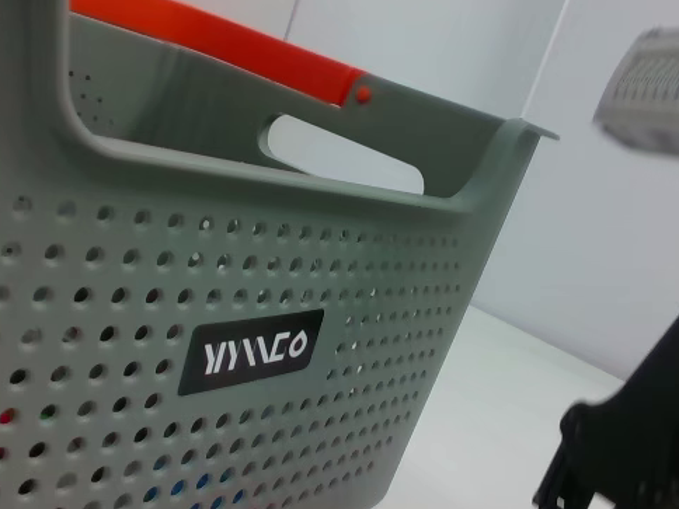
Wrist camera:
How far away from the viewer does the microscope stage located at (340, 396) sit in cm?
can't see any microscope stage
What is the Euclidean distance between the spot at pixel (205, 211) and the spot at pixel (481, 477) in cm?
~33.4cm
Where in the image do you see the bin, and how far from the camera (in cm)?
(194, 384), 24.0cm
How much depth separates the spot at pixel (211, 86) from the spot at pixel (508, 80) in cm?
~33.1cm
